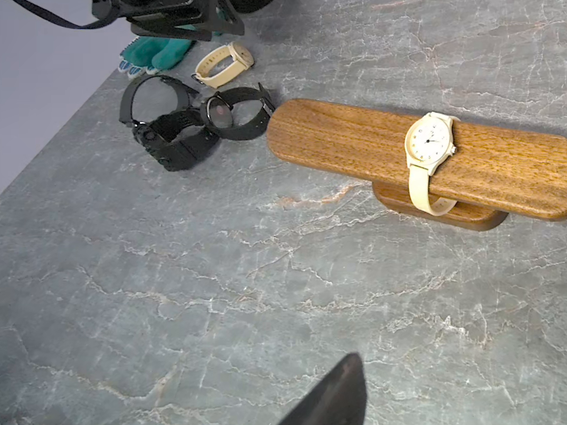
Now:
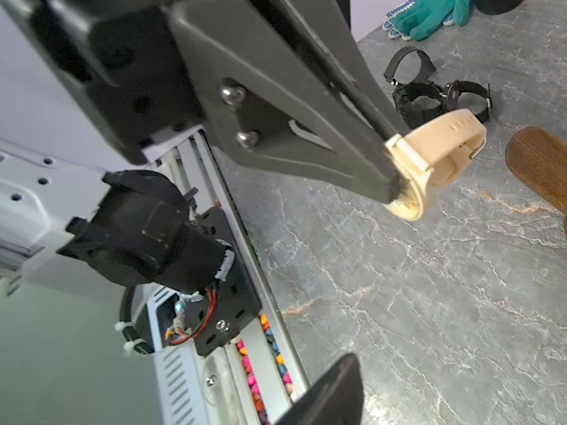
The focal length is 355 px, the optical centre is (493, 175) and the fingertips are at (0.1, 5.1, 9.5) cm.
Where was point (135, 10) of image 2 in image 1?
out of view
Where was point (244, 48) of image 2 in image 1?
out of view
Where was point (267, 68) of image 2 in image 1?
out of view
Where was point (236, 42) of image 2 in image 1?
out of view
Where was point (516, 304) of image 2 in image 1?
[348, 296]
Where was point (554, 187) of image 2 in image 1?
[325, 153]
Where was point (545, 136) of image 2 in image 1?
[303, 104]
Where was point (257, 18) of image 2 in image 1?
out of view
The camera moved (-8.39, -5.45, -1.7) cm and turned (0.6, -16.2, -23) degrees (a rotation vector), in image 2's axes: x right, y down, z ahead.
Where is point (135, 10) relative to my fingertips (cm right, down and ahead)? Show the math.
Match in image 1: out of view, so can't triangulate
Estimated depth ~ 9.7 cm
Right of the camera ~ -9.8 cm
Down from the camera ~ -4.2 cm
Offset = (right, down, depth) - fingertips = (-9.8, -4.2, 9.7) - (0.1, 5.1, 9.5) = (-9.9, -9.3, 0.2) cm
Would the fingertips close on that exact spot? no
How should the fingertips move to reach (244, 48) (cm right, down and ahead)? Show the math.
Match in image 1: out of view, so can't triangulate
Estimated depth ~ 10.6 cm
Right of the camera ~ -7.5 cm
Down from the camera ~ -3.5 cm
Offset = (right, down, depth) - fingertips = (-7.5, -3.5, 10.6) - (0.1, 5.1, 9.5) = (-7.6, -8.6, 1.1) cm
Would the fingertips close on that exact spot? no
